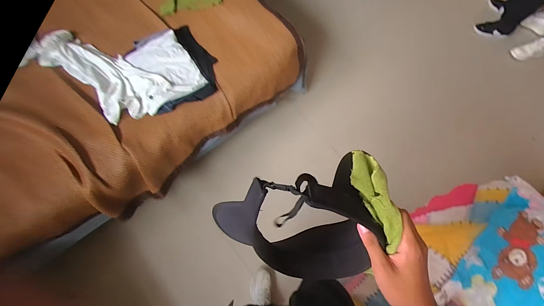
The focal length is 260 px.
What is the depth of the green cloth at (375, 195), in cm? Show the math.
Edge pixels: (352, 150), (400, 242)
Physical span ≈ 13.7 cm
Apparent span = √((400 − 352)² + (242 − 150)²) = 104 px
Distance from the camera = focal length × physical span ÷ apparent span = 260 × 13.7 ÷ 104 = 34.2 cm
